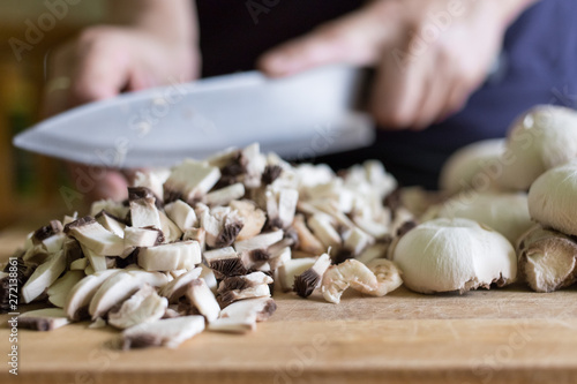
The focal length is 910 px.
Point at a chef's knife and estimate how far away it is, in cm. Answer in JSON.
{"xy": [211, 121], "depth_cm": 55.1}
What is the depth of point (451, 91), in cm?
61.7
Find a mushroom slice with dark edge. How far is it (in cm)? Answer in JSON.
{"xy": [163, 332], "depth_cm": 36.7}
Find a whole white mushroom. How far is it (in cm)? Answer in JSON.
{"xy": [455, 256], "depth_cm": 39.9}
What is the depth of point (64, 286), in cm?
40.0
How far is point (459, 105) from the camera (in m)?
0.629
